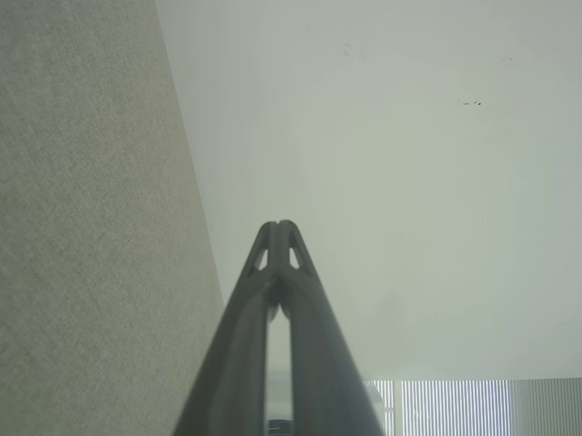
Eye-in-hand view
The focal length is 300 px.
The spot at x=5, y=25 has a depth from the camera of 13.0 centimetres.
The distance between the lens and the spot at x=526, y=235 is 73.8 centimetres.
Given the spot at x=341, y=109 and the spot at x=187, y=227, the farther one from the lens is the spot at x=341, y=109.
The estimated depth of the spot at x=198, y=84 from the camera is 54.9 centimetres.
The straight-line distance between the spot at x=198, y=84 and the spot at x=330, y=207 is 39.2 centimetres.
